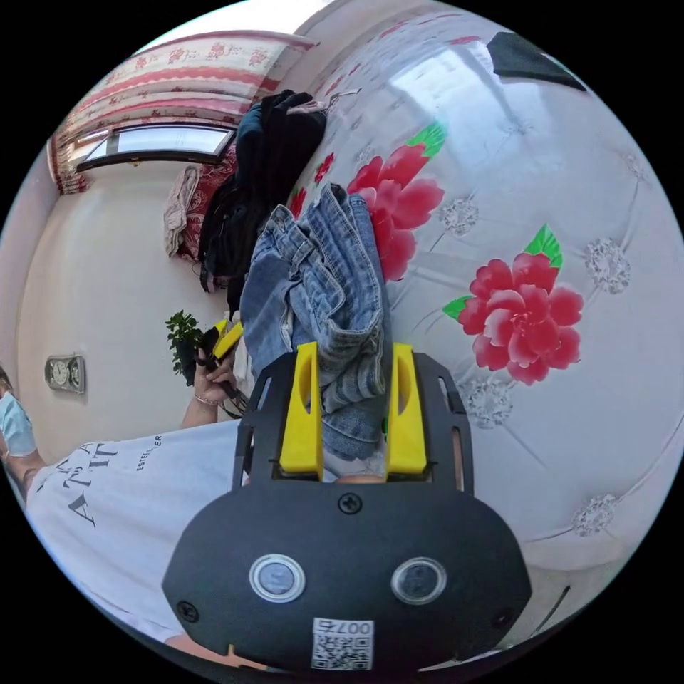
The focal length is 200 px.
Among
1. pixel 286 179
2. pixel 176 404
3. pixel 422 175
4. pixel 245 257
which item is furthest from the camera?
pixel 176 404

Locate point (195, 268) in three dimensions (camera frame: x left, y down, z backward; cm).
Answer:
(130.7, -71.0, -141.9)

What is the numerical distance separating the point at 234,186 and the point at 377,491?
36.31 inches

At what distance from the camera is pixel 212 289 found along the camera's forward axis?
1478 mm

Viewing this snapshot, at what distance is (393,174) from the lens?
19.9 cm

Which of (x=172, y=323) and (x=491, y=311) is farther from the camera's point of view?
(x=172, y=323)

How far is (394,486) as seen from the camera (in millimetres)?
47

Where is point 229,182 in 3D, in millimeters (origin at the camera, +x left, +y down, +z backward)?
(442, -653, -548)

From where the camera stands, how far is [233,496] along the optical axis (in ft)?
0.14

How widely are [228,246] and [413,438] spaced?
3.101 ft

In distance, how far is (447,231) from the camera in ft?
0.49

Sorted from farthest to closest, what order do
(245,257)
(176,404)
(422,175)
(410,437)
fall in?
(176,404), (245,257), (422,175), (410,437)

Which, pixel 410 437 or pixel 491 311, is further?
pixel 491 311

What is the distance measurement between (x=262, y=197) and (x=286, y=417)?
34.38 inches

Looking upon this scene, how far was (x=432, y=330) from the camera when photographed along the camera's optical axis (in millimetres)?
161

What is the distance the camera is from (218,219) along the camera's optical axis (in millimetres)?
619

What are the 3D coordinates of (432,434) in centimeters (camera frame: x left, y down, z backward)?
(-3.4, 3.2, -6.6)

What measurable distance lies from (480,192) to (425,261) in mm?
87

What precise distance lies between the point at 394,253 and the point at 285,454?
0.21 metres

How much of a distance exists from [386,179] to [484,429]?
306 mm

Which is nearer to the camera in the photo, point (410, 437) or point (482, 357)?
point (410, 437)

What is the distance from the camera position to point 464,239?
13.5cm

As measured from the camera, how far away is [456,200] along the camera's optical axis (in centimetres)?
13.7
